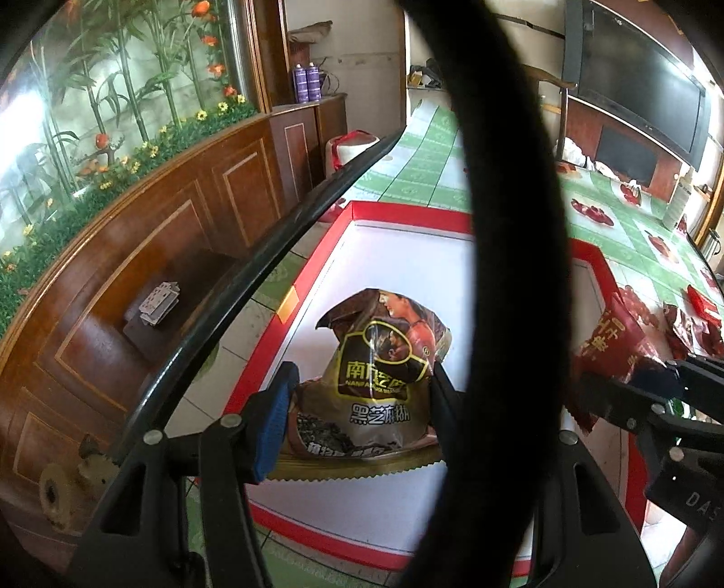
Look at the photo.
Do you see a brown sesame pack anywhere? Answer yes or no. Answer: yes
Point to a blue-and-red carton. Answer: I can't see the blue-and-red carton here.
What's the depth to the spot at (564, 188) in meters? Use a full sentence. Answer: The camera is separated from the spot at (564, 188) by 0.361 metres.
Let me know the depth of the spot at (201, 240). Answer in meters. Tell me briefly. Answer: The camera depth at the spot at (201, 240) is 0.870 metres.
